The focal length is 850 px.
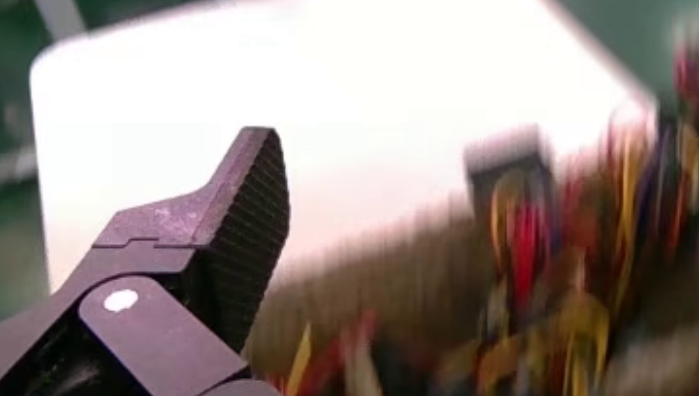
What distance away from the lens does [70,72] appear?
1.013 metres

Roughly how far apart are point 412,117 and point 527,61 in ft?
0.479

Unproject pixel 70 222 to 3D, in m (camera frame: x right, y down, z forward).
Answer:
(-0.248, 0.019, 0.839)

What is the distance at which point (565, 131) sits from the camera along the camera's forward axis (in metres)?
0.808

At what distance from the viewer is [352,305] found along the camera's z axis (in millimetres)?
389

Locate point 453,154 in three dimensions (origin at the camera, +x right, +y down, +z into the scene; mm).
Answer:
(101, -42, 816)

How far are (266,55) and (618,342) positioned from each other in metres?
0.654

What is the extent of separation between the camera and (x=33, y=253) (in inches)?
69.33

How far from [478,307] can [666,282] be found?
0.091m

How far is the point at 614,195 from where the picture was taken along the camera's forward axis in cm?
37.3

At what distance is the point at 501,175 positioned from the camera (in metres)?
0.387

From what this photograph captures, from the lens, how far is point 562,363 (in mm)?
344

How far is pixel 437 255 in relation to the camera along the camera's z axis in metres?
0.391

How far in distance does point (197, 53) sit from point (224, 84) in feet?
0.236

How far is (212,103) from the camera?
93.0cm

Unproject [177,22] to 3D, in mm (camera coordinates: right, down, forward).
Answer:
(-201, -212, 1050)

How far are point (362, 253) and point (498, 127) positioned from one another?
481 millimetres

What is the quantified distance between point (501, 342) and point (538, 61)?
59.9 cm
